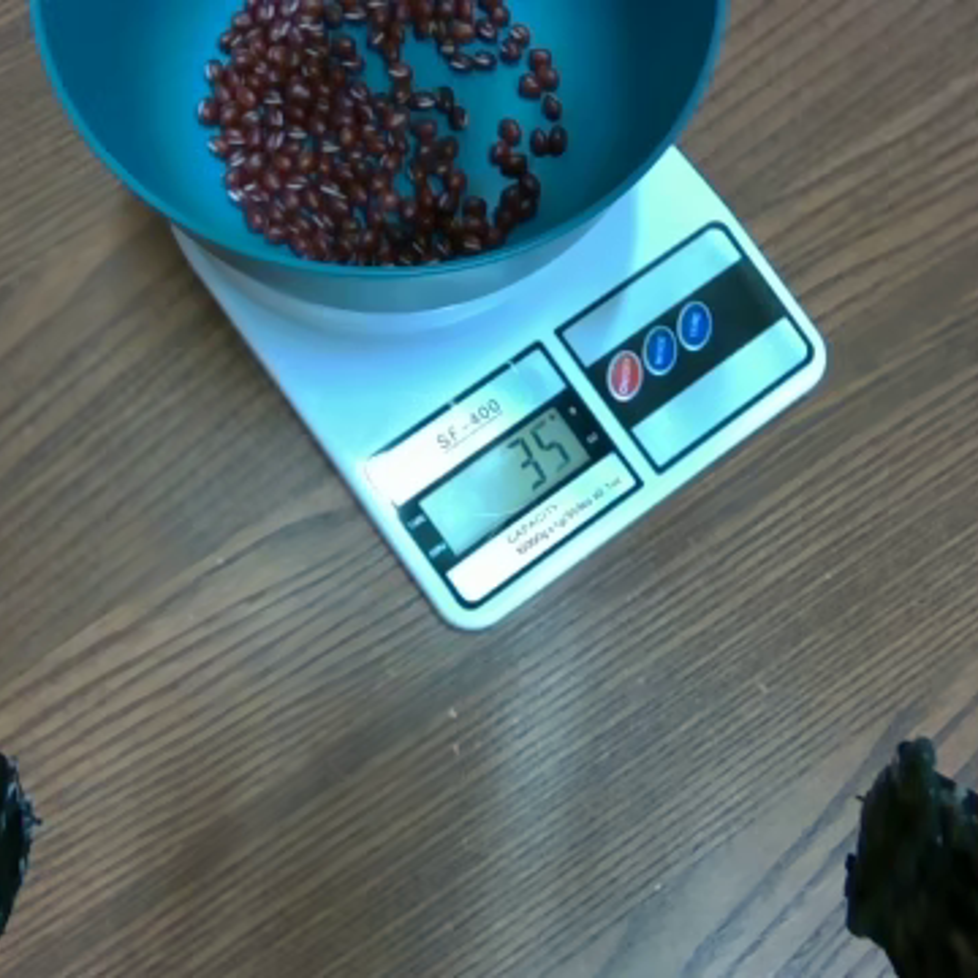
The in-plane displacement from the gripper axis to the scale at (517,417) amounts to 1.9 cm to the right and 2.7 cm down.
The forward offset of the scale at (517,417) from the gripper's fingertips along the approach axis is 18.4 cm.
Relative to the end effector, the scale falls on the right.
